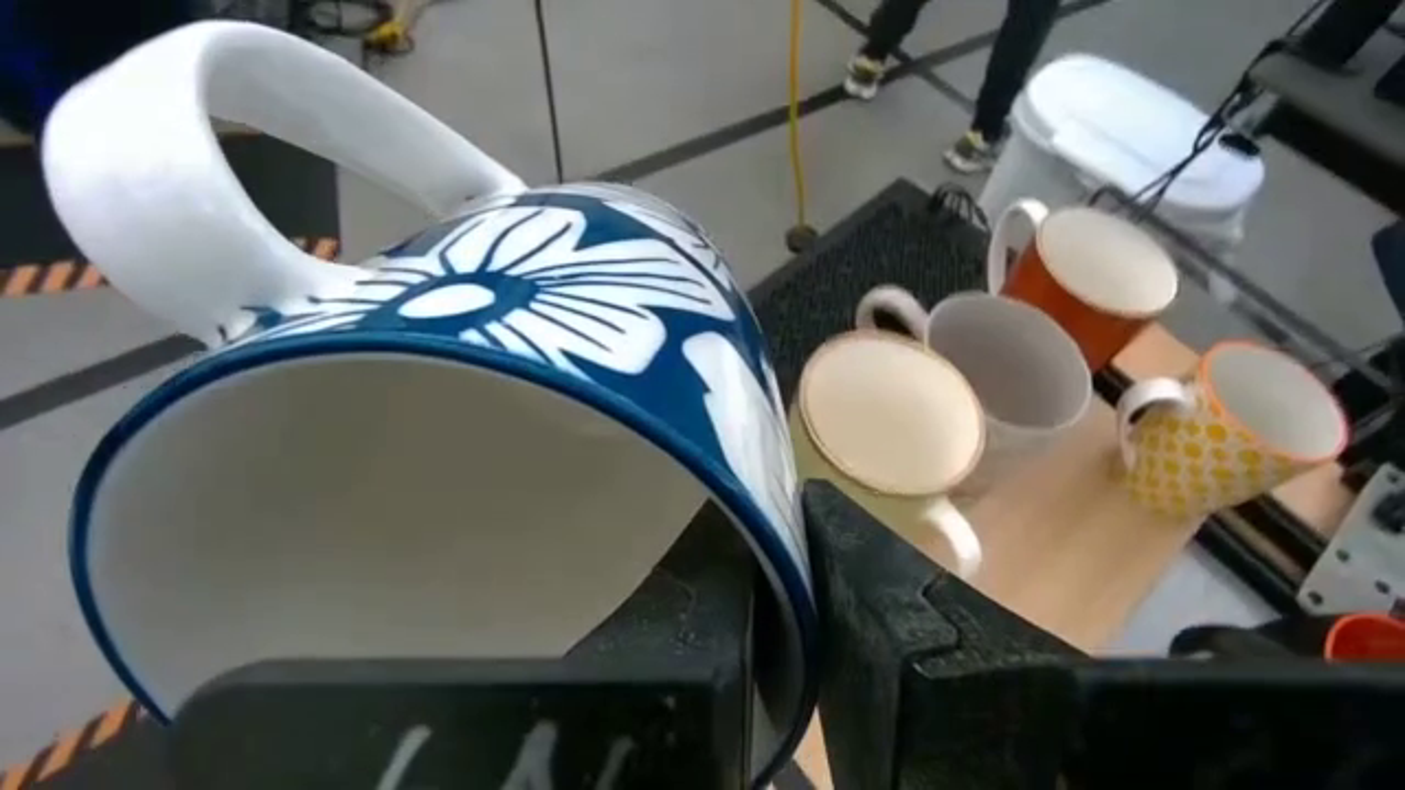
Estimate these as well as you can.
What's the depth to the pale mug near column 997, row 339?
43.5 cm
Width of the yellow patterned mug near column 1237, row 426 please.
8.3 cm
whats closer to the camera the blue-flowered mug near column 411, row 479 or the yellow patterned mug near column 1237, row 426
The blue-flowered mug
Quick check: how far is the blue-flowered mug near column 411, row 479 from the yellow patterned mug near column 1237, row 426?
43.9 cm
